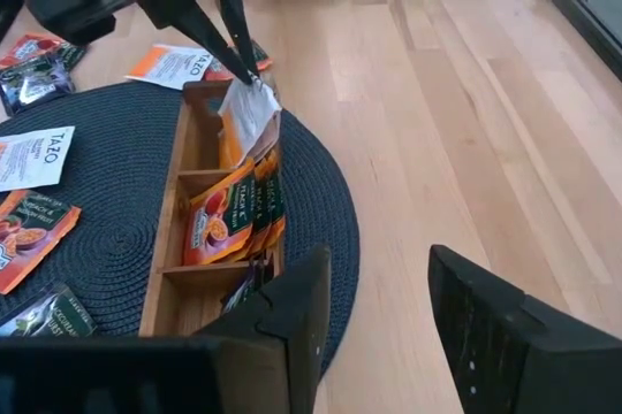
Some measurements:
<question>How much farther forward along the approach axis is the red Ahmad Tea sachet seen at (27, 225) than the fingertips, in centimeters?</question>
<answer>17.1 centimeters.</answer>
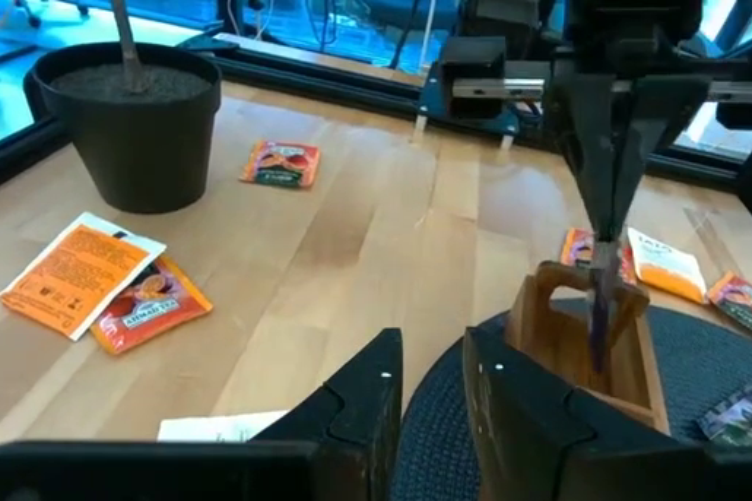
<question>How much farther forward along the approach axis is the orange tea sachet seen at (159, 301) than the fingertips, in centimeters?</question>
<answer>17.8 centimeters.</answer>
